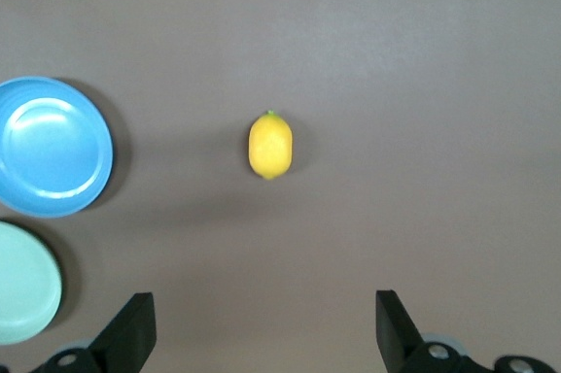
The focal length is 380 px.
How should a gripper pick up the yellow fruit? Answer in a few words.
Gently, around its middle
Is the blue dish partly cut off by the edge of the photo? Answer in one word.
Yes
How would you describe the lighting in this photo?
Soft and fairly dim
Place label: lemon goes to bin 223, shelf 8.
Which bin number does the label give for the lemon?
The label says the lemon goes to bin 223.
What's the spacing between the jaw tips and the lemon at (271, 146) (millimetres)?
About 340 millimetres straight-line.
